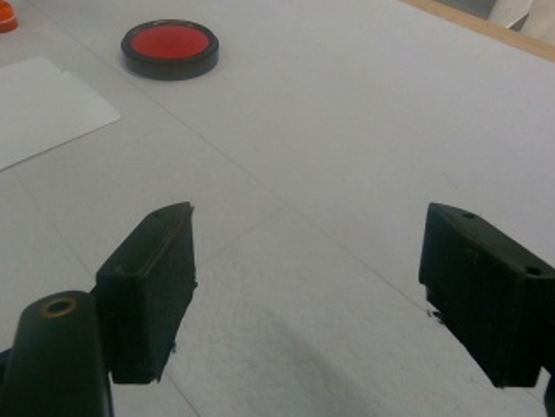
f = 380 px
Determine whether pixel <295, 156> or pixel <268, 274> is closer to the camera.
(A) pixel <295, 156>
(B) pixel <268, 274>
(B) pixel <268, 274>
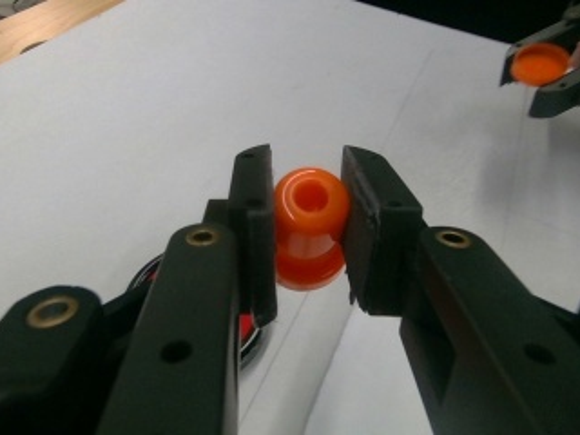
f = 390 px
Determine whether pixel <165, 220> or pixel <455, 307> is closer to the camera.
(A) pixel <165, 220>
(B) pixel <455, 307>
(B) pixel <455, 307>
